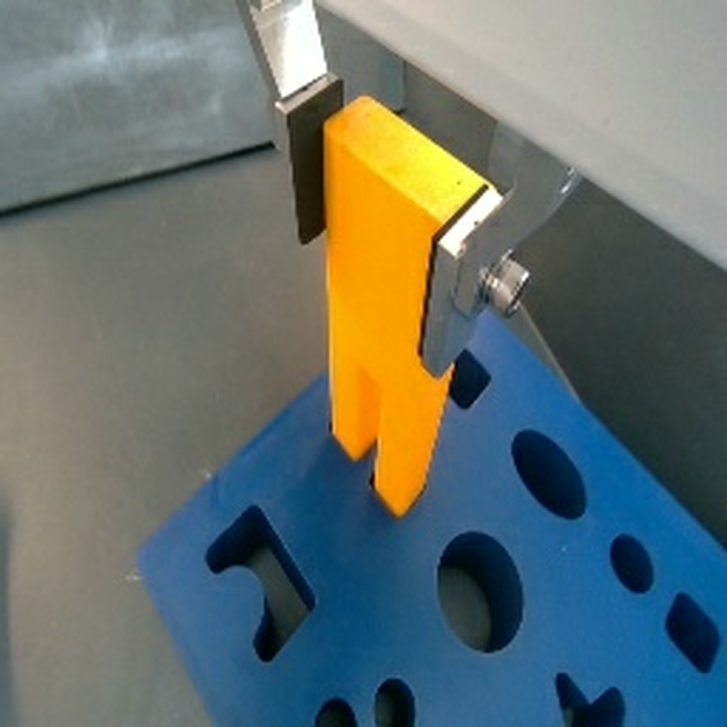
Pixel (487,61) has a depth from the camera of 0.07 m.
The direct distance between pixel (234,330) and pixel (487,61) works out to 0.28 m.
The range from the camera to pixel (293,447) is 0.24 m.
